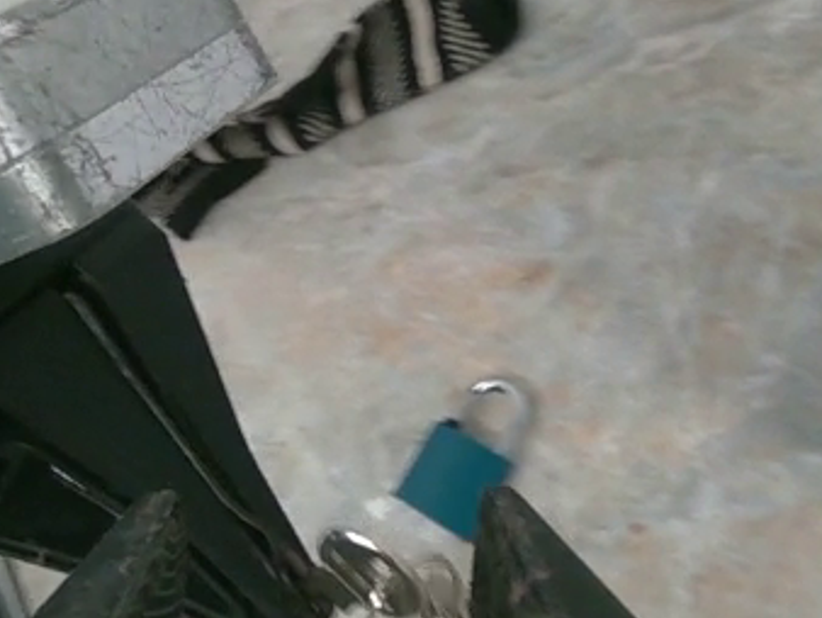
Q1. Robot, how far forward along the approach axis is the blue padlock near (451, 468) from your fingertips (inches)?
A1. 8.3 inches

Q2. For alignment with the blue padlock near (451, 468), would you move the gripper left or right?
A2. right

